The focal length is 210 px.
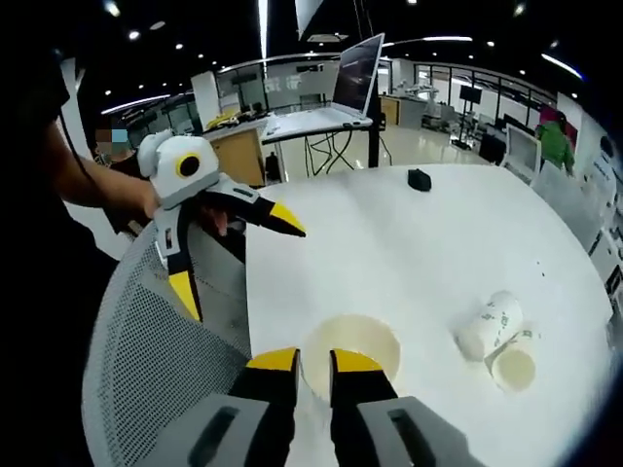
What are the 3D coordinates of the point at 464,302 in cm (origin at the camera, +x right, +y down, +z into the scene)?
(23.4, 7.8, 24.4)

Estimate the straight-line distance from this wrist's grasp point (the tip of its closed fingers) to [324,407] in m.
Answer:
0.130

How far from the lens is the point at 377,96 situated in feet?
1.512

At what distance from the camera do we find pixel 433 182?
490 mm

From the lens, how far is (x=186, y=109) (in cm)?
409.2

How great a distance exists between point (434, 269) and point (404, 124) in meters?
4.796

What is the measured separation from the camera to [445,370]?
18.5 centimetres

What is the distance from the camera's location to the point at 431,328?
229 mm

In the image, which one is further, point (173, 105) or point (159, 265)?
point (173, 105)

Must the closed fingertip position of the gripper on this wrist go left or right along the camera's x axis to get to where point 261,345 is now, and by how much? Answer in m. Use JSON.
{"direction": "left", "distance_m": 0.077}

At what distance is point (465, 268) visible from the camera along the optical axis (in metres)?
0.286

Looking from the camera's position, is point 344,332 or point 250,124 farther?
point 250,124

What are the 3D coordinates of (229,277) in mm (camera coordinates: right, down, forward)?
(-130, 42, 301)

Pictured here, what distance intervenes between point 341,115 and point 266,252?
1.425ft

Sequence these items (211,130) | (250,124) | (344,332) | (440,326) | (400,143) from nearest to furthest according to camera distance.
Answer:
(344,332)
(440,326)
(250,124)
(211,130)
(400,143)

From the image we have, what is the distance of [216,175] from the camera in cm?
20.1

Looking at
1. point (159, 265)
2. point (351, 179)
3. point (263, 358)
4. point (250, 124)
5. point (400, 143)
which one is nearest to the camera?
point (263, 358)

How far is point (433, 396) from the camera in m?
0.166

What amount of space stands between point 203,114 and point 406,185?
620.9cm

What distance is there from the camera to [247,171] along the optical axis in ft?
5.695

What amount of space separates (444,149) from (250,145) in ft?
10.761

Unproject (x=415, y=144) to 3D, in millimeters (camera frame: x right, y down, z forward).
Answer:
(1786, -1856, 2888)

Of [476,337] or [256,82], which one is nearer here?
[476,337]

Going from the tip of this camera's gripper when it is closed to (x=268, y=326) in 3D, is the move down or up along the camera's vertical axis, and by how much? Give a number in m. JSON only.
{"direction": "down", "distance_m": 0.045}

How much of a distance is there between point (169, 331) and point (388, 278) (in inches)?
12.00

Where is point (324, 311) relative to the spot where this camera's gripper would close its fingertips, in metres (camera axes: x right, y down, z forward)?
(0.005, 0.026, 0.140)

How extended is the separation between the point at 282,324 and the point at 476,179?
2.462 ft
